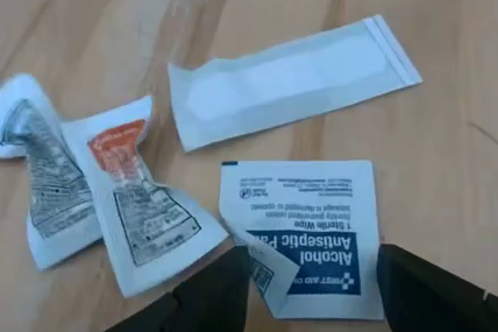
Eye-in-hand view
Wider than 1 inch? I mean the alcohol wipe packet.
A. Yes
B. No
=> A
